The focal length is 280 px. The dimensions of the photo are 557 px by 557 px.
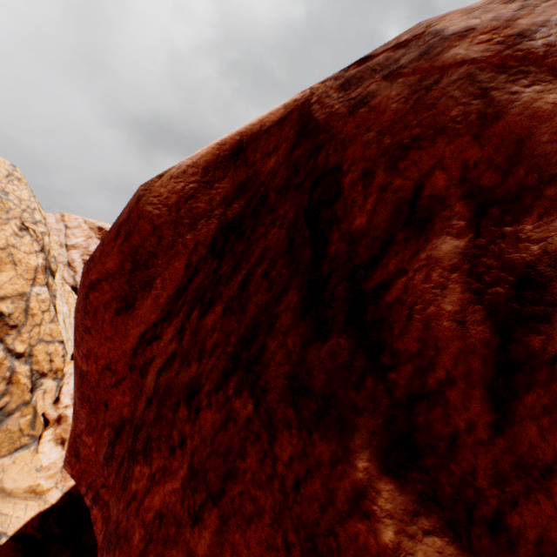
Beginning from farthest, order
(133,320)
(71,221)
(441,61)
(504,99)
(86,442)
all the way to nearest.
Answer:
(71,221), (86,442), (133,320), (441,61), (504,99)

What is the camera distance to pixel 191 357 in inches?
92.9

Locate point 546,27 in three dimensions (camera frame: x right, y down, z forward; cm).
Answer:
(154, -144, 160)

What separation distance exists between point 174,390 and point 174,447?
443 mm

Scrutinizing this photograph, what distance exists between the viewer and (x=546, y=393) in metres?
1.18

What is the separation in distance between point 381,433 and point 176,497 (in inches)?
71.6

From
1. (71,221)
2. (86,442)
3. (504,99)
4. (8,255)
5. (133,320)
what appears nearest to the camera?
(504,99)

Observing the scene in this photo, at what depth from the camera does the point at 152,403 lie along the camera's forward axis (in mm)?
2596

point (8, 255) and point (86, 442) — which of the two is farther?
point (8, 255)

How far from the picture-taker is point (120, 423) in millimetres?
3125

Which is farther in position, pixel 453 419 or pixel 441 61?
pixel 441 61

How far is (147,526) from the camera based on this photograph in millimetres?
2393

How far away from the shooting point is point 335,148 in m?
2.12

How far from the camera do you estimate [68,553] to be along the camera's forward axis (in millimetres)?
14539

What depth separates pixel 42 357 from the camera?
62.3 ft

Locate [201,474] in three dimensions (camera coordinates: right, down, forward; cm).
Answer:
(-56, 143, 203)

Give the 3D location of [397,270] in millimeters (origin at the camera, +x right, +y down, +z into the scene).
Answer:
(693, -48, 1624)

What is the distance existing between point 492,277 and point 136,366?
3.08 metres

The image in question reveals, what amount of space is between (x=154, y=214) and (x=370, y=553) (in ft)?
9.43

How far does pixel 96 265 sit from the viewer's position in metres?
2.87

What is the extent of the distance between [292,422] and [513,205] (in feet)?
5.59

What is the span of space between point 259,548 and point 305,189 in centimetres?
241

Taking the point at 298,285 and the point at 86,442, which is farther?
the point at 86,442
